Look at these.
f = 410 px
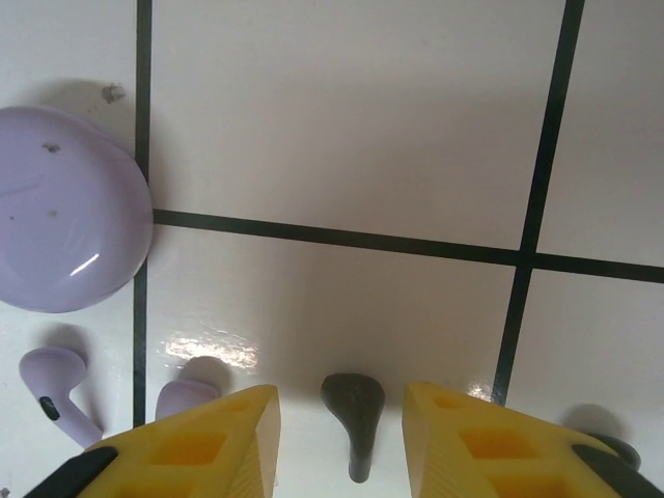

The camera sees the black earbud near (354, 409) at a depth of 106 millimetres.
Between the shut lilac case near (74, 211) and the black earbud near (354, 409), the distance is 82 millimetres.
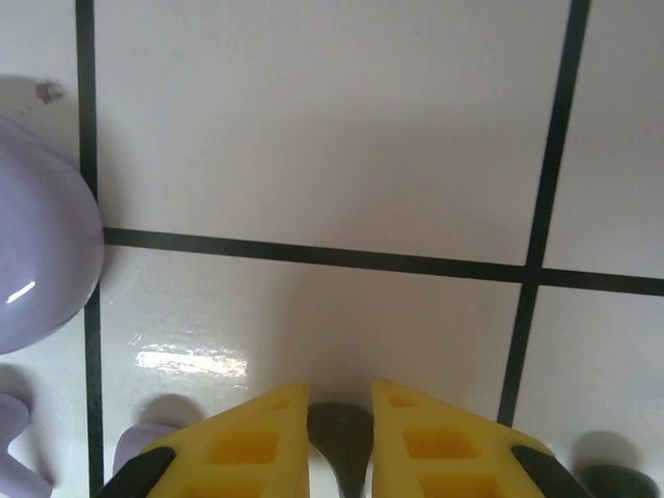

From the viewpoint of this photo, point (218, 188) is 89 millimetres away.
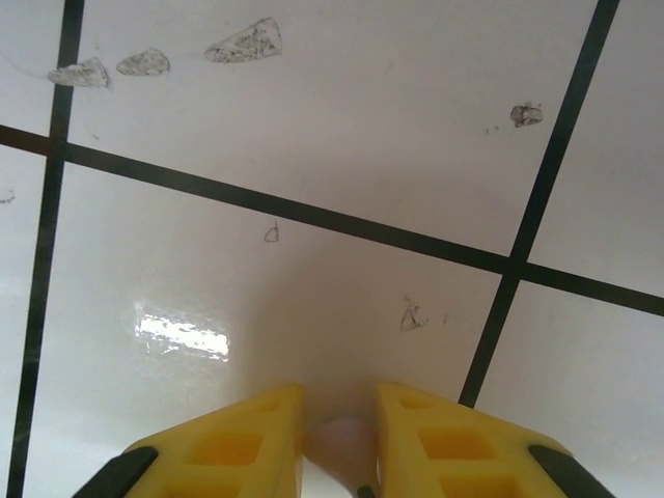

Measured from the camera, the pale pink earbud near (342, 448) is 91 millimetres away.
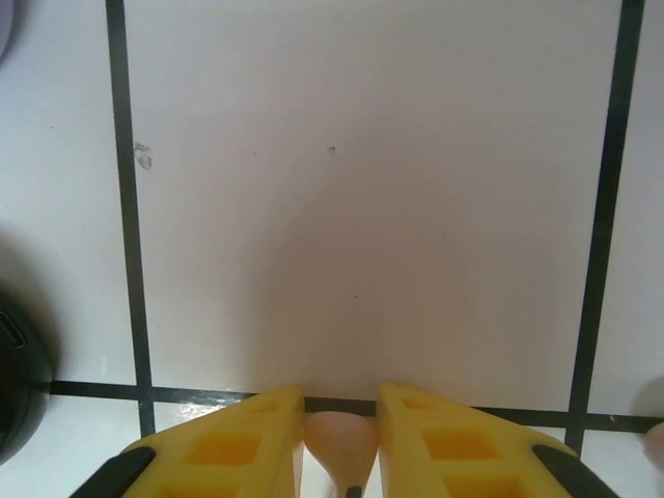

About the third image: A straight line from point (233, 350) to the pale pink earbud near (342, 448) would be 33 millimetres long.
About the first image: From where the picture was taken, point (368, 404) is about 106 millimetres away.
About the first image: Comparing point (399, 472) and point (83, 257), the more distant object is point (399, 472).
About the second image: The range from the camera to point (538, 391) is 95 millimetres.
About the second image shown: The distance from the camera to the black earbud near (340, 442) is 94 millimetres.
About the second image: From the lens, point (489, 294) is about 91 millimetres away.
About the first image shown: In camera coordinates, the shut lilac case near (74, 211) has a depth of 90 millimetres.
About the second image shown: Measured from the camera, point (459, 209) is 88 millimetres away.
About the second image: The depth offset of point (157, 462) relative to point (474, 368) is -35 millimetres.
